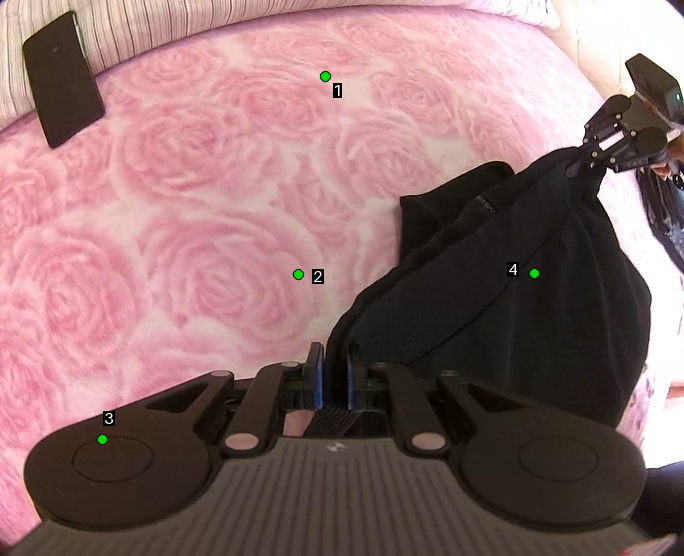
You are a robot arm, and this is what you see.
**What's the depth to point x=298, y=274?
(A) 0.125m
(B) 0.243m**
B

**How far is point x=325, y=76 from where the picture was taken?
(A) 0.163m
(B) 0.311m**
B

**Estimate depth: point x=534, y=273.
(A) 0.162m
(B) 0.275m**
B

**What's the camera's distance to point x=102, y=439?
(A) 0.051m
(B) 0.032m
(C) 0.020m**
A

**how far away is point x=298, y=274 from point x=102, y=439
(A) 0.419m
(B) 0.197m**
B

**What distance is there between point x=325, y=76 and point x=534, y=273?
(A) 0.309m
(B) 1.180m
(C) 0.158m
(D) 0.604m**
A

